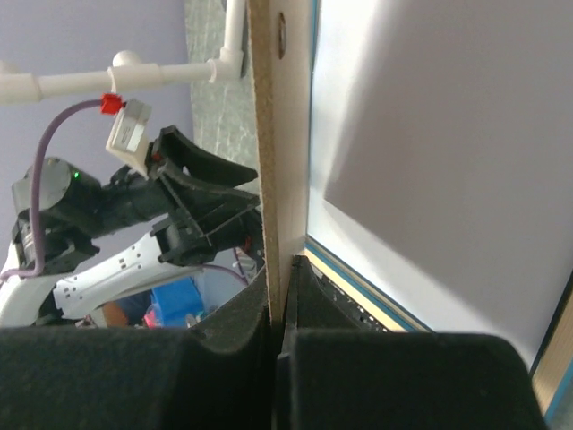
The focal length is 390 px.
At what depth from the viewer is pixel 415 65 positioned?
31.4 cm

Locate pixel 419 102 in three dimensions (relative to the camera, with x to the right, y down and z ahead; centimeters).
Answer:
(11.2, -9.5, 32.1)

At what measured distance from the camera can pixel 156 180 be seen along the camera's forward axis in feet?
1.372

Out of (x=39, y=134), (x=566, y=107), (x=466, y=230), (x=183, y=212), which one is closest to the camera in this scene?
(x=566, y=107)

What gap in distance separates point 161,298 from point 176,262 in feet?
1.639

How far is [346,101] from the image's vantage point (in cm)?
40.1

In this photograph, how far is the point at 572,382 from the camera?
0.264 metres

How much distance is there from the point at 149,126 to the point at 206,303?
492 millimetres

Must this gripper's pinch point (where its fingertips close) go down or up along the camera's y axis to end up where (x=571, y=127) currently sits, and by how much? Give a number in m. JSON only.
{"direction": "up", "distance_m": 0.072}

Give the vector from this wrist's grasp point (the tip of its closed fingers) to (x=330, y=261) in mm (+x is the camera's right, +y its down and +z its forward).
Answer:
(54, 39, 333)

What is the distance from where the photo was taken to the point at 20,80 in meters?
0.460

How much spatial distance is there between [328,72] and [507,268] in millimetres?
263

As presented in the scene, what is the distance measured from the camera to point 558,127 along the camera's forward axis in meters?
0.237

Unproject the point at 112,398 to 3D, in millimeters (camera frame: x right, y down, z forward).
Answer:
(-13, 14, 31)

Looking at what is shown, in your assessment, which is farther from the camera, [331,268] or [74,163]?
[74,163]

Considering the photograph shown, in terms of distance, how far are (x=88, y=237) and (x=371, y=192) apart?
0.331 meters

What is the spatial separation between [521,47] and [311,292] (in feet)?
0.786

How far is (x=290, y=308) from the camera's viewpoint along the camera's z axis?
9.2 centimetres

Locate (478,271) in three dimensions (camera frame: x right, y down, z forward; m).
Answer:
(0.158, 0.047, 0.311)

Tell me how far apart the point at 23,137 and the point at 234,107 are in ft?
1.328

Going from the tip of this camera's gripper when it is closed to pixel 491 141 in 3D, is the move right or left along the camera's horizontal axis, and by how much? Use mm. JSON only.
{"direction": "right", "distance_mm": 149}

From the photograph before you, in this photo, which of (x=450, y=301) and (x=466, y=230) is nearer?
(x=466, y=230)

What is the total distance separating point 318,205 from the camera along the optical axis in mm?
495

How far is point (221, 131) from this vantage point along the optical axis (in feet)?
2.370

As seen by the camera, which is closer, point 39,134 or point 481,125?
point 481,125

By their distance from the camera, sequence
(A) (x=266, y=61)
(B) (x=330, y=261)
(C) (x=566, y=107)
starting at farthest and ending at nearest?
1. (B) (x=330, y=261)
2. (C) (x=566, y=107)
3. (A) (x=266, y=61)

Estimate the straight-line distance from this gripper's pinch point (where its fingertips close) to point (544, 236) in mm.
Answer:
209
